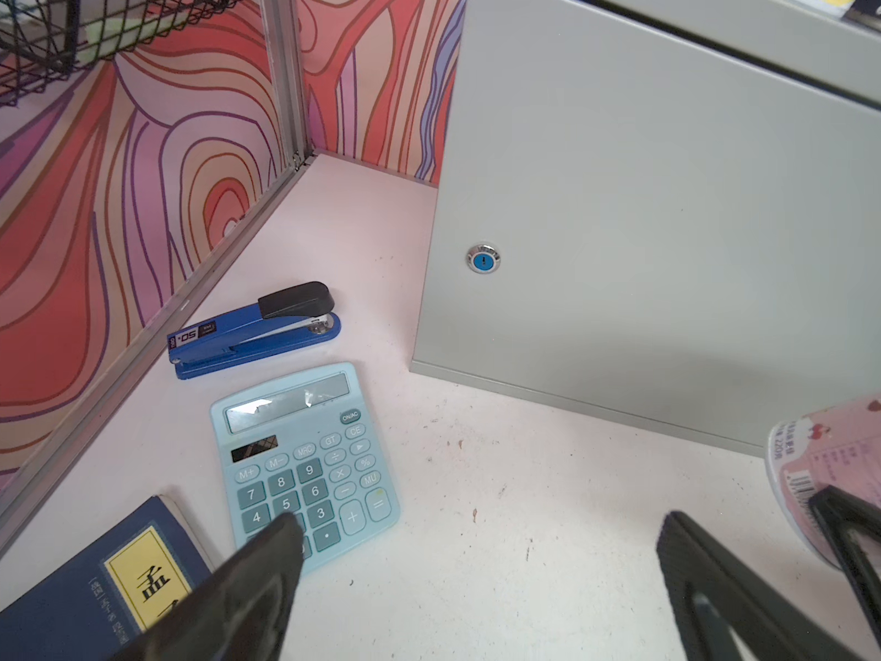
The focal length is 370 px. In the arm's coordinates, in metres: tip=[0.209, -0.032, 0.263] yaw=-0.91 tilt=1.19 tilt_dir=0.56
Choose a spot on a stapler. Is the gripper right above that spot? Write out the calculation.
Stapler: at (255, 334)
Going straight down, the gripper lands at: (390, 624)
Offset right in the image ≈ -0.164 m
Offset up in the image ≈ 0.207 m
Image right, in the arm's axes = (cos(yaw), sin(yaw)) = (cos(-0.91), sin(-0.91)) = (0.614, -0.790)
Image up, in the arm's axes = (-sin(yaw), cos(yaw)) = (0.790, 0.614)
Move = offset right · image right + offset up · image up = -0.164 · (0.614, -0.790) + 0.207 · (0.790, 0.614) = (0.063, 0.257) m
New position = tip + move = (0.209, -0.032) + (0.063, 0.257) = (0.272, 0.225) m
Length of the move = √(0.063² + 0.257²) = 0.265 m
Lined up (within 0.02 m)? 0.265 ≥ 0.02, so no
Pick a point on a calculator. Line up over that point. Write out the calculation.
Calculator: at (302, 458)
Going straight down, the gripper lands at: (390, 624)
Offset right in the image ≈ -0.091 m
Offset up in the image ≈ 0.103 m
Image right, in the arm's axes = (cos(yaw), sin(yaw)) = (cos(-0.91), sin(-0.91)) = (0.614, -0.790)
Image up, in the arm's axes = (-sin(yaw), cos(yaw)) = (0.790, 0.614)
Move = offset right · image right + offset up · image up = -0.091 · (0.614, -0.790) + 0.103 · (0.790, 0.614) = (0.025, 0.135) m
New position = tip + move = (0.209, -0.032) + (0.025, 0.135) = (0.234, 0.103) m
Length of the move = √(0.025² + 0.135²) = 0.137 m
Lined up before the move (within 0.02 m)? 0.137 ≥ 0.02, so no
